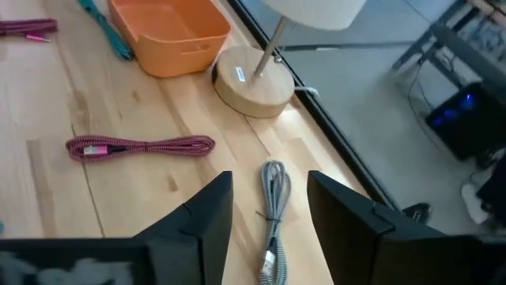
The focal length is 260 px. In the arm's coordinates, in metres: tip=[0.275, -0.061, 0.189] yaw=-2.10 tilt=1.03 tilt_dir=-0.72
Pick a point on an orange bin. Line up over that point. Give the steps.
Orange bin: pixel (170, 32)
Going straight down, the gripper lands at: (204, 272)
Offset right in the image ≈ -0.105 m
Offset up in the image ≈ 0.380 m
Image right, in the arm's axes = (cos(yaw), sin(yaw)) = (cos(-2.10), sin(-2.10)) = (-0.505, -0.863)
Image up, in the arm's axes = (-sin(yaw), cos(yaw)) = (0.863, -0.505)
Move = offset right × image right + offset up × image up = -0.105 × (-0.505, -0.863) + 0.380 × (0.863, -0.505) = (0.381, -0.101) m
Goal = tip + move = (0.275, -0.061) + (0.381, -0.101) = (0.656, -0.162) m
Length of the move = √(0.381² + (-0.101)²) = 0.394 m
Lined up before the move (within 0.02 m)? 0.394 ≥ 0.02, so no
